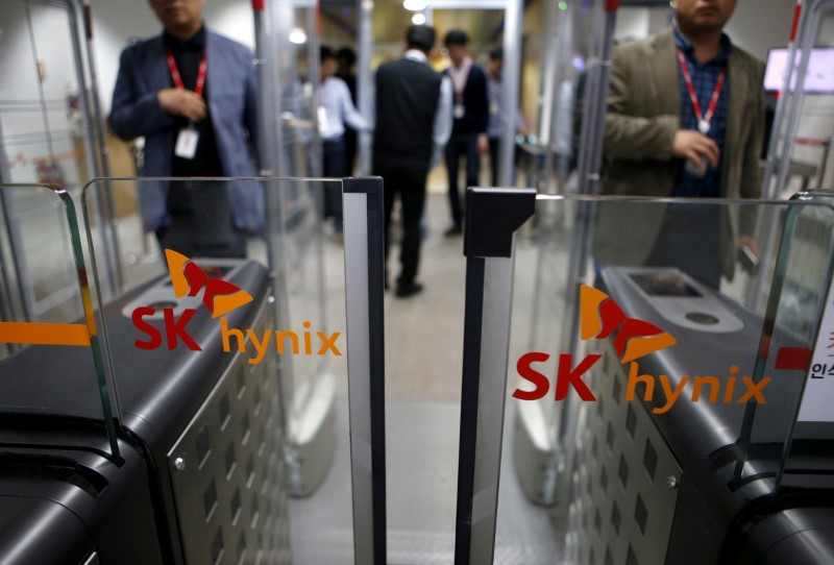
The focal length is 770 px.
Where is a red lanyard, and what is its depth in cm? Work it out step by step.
Position in the image: (693, 96)
Endpoints: (679, 47), (709, 129)
Apparent size = sqrt((709 - 679)^2 + (129 - 47)^2) = 87 px
Actual size ≈ 30.5 cm
Distance = focal length * actual size / apparent size = 770 * 30.5 / 87 = 269.9 cm
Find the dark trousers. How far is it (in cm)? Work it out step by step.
Position in the image: (410, 211)
Endpoints: (400, 167), (409, 284)
Apparent size = sqrt((409 - 400)^2 + (284 - 167)^2) = 117 px
Actual size ≈ 73.4 cm
Distance = focal length * actual size / apparent size = 770 * 73.4 / 117 = 483.1 cm
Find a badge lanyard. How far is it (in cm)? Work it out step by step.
Position in the image: (189, 131)
Endpoints: (169, 49), (188, 157)
Apparent size = sqrt((188 - 169)^2 + (157 - 49)^2) = 110 px
Actual size ≈ 42.9 cm
Distance = focal length * actual size / apparent size = 770 * 42.9 / 110 = 300.3 cm
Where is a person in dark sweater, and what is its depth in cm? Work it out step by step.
Position in the image: (409, 142)
Endpoints: (402, 296), (415, 25)
Apparent size = sqrt((415 - 402)^2 + (296 - 25)^2) = 271 px
Actual size ≈ 164.3 cm
Distance = focal length * actual size / apparent size = 770 * 164.3 / 271 = 466.8 cm
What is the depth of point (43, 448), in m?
1.80
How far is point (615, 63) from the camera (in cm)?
282.9
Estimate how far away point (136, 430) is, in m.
1.85
